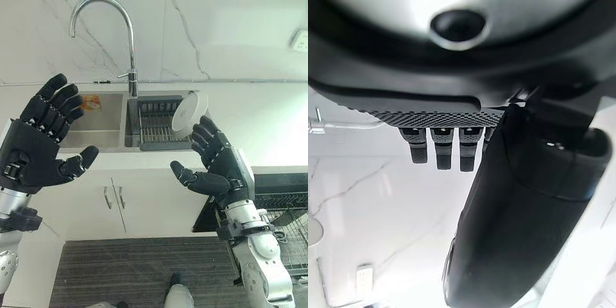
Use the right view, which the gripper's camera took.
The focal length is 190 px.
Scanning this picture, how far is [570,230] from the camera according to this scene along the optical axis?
63 millimetres

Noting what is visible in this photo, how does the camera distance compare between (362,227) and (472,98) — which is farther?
(362,227)

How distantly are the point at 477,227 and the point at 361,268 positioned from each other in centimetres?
112.8

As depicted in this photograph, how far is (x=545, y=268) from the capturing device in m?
0.069

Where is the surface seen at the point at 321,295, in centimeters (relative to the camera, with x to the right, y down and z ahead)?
(-62.7, 62.9, 82.0)

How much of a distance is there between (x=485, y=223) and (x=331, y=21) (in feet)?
0.234

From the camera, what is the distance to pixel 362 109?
0.225 feet

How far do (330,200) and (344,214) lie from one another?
9.1 centimetres

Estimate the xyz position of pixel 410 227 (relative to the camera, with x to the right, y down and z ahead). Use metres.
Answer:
(-0.272, 0.392, 1.002)

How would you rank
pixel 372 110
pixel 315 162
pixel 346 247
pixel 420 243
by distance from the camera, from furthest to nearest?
1. pixel 420 243
2. pixel 346 247
3. pixel 315 162
4. pixel 372 110

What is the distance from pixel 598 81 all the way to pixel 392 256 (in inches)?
46.82

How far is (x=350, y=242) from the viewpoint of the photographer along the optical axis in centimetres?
85.9

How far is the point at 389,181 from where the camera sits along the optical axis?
0.845 metres

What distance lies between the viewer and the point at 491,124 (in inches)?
4.65

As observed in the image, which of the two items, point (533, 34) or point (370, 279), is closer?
point (533, 34)

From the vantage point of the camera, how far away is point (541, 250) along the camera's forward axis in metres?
0.066

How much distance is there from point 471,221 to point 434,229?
43.78 inches

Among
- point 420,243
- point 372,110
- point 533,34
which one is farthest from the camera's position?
point 420,243

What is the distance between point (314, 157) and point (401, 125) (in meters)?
0.736

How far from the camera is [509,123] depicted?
62 millimetres

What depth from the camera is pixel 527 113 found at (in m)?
0.058

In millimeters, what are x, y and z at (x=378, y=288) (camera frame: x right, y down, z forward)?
(-471, 757, 1054)

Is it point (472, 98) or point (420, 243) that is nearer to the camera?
point (472, 98)
